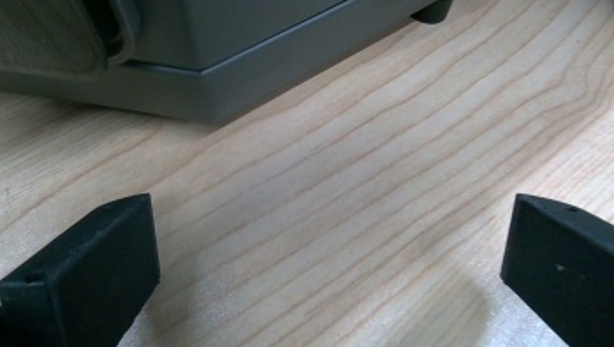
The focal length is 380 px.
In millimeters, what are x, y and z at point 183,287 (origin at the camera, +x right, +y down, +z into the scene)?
(-42, 39, 127)

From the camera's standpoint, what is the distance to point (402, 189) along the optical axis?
0.153 metres

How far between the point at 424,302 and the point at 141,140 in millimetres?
125

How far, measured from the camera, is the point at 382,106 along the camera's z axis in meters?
0.172

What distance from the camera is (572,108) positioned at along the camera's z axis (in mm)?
182

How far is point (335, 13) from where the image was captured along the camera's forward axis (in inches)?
5.60

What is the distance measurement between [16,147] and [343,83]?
0.139 meters

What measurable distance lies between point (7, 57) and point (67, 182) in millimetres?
50

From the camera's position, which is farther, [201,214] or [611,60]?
[611,60]

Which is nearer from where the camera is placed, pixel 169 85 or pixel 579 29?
pixel 169 85

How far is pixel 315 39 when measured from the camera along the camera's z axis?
14.6cm

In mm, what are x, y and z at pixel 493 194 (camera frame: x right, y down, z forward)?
(75, 9, 156)

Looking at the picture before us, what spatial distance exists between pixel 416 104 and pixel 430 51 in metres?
0.035

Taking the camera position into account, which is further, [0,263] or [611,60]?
[611,60]

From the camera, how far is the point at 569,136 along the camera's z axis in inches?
6.84

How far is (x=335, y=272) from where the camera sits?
13.5 centimetres

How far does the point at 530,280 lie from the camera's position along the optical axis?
92 millimetres

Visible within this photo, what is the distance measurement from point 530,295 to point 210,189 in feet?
0.354

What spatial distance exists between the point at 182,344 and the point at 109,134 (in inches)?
3.48

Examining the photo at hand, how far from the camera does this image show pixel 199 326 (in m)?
0.121

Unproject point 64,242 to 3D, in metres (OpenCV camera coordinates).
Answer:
(-0.046, 0.013, 0.069)
